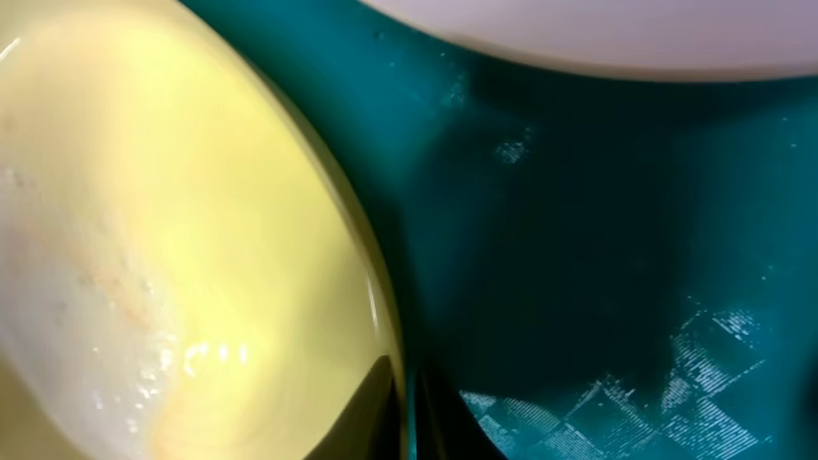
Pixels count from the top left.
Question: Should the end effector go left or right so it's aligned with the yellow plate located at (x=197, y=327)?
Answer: left

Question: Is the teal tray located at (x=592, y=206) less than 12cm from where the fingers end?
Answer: Yep.

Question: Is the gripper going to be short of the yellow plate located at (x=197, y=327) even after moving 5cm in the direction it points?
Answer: Nope.

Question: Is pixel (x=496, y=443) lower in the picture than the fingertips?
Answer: Yep.

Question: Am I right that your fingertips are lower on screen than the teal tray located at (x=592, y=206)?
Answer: Yep.

